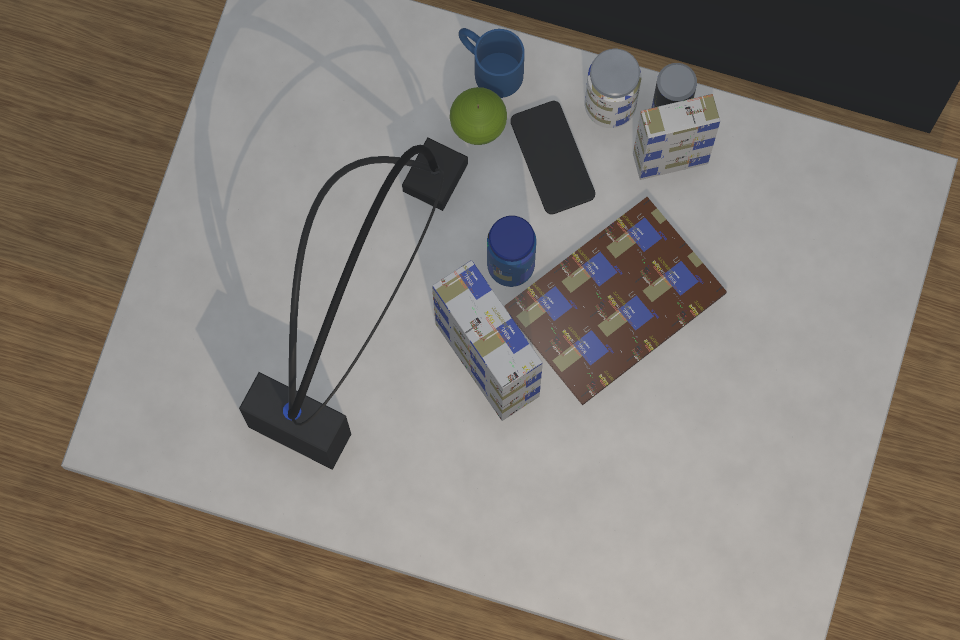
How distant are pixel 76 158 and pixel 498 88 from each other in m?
0.999

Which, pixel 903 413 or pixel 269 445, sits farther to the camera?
pixel 903 413

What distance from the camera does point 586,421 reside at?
127.42 inches

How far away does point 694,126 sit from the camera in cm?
313.9

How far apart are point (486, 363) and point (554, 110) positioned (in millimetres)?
457

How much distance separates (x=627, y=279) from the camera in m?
3.270

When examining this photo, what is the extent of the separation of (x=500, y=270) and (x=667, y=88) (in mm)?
325

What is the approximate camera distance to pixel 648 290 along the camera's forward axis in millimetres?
3266

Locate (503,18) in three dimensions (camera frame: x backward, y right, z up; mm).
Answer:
(-4079, 39, 505)

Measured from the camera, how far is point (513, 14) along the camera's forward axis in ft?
13.388

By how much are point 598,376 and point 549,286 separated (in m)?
0.140

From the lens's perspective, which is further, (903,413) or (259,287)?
(903,413)

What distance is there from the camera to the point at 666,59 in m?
4.061

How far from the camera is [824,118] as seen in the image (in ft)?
13.239

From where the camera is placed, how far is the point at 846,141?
3.328 metres

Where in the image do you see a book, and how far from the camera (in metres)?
(615,300), 3.263 metres

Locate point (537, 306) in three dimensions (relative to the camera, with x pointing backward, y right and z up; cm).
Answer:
(-326.2, 7.7, 1.8)

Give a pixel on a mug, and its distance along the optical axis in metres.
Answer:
(496, 60), 3.353 metres
